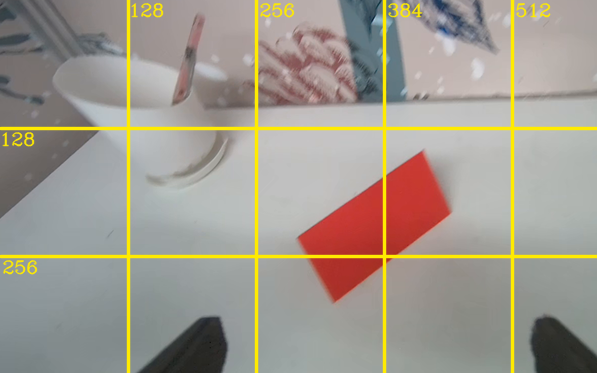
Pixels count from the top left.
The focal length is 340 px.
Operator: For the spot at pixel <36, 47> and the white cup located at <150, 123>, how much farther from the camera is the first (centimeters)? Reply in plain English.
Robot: The distance from the camera to the spot at pixel <36, 47> exceeds that to the white cup located at <150, 123> by 26.6 cm.
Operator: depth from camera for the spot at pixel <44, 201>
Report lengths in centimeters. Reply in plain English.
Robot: The spot at pixel <44, 201> sits 64.2 cm from the camera.
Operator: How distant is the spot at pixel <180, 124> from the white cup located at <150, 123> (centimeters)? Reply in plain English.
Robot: The Euclidean distance from the white cup located at <150, 123> to the spot at pixel <180, 124> measures 3.5 cm.
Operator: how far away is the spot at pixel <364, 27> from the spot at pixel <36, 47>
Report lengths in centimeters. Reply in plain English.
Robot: The segment joining the spot at pixel <36, 47> and the spot at pixel <364, 27> has a length of 61.4 cm.
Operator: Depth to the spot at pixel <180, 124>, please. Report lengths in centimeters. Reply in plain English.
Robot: From where the picture was taken, the spot at pixel <180, 124> is about 48.1 cm away.
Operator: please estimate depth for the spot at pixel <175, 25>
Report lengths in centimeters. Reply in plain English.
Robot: The depth of the spot at pixel <175, 25> is 63.7 cm.
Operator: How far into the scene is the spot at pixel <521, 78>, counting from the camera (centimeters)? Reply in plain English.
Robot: Along the camera's viewing axis, the spot at pixel <521, 78> is 44.6 cm out.
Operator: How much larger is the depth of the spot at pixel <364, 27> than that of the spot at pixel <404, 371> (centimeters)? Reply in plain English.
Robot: The additional distance from the camera to the spot at pixel <364, 27>, beyond the spot at pixel <404, 371>, is 21.6 cm.
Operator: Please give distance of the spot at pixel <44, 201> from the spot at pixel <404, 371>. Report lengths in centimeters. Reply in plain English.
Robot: The actual distance between the spot at pixel <44, 201> and the spot at pixel <404, 371> is close to 60.4 cm.
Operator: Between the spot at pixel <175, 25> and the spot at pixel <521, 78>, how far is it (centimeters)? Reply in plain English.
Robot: The spot at pixel <175, 25> lies at a distance from the spot at pixel <521, 78> of about 59.1 cm.
